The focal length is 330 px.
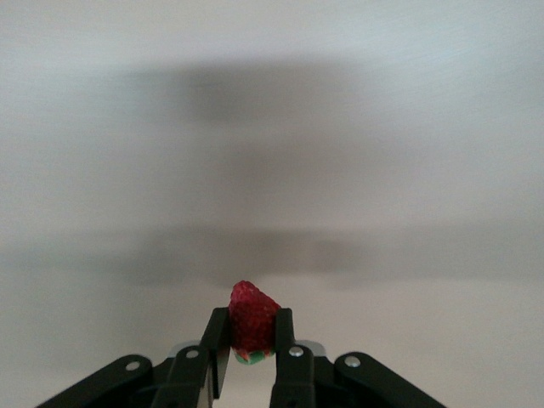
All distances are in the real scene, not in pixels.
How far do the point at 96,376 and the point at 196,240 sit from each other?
0.124 m

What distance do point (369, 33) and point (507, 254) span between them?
153mm

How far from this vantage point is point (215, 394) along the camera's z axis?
12.7cm

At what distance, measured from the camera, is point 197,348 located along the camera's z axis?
119mm

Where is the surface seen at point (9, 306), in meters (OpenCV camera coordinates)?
(-0.222, 0.085, 0.274)

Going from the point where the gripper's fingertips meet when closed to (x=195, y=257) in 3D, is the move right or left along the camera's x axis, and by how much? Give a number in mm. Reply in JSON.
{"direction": "left", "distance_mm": 44}

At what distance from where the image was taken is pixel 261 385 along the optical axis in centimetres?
26.6

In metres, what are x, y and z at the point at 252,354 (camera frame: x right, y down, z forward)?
(-0.010, 0.067, 0.146)

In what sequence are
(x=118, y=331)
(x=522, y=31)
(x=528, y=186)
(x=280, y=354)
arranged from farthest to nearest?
(x=118, y=331) → (x=528, y=186) → (x=522, y=31) → (x=280, y=354)

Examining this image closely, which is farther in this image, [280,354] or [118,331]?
[118,331]

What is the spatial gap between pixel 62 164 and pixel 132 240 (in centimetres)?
6.8

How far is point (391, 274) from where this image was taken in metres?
0.213

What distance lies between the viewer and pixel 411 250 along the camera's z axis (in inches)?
8.06

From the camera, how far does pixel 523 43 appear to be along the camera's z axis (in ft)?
0.513

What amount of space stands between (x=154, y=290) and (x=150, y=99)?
138 mm

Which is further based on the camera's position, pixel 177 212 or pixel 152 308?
pixel 152 308

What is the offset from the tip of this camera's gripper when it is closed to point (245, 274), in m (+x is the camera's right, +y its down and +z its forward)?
(-0.009, -0.011, 0.065)

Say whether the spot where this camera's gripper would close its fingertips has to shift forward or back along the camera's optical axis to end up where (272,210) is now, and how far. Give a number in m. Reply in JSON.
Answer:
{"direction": "forward", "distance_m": 0.044}

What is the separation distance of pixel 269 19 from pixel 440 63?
0.089 meters

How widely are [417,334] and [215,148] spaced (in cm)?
18.6

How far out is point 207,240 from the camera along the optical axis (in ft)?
0.731

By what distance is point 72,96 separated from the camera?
19.8cm

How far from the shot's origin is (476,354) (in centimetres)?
22.7

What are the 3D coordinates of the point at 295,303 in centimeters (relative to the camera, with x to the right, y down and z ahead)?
(1.5, 6.9, 23.2)

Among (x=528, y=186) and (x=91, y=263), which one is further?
(x=91, y=263)

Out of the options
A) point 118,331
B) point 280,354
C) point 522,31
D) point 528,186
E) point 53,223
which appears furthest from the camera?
point 118,331

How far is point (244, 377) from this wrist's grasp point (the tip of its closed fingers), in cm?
13.0
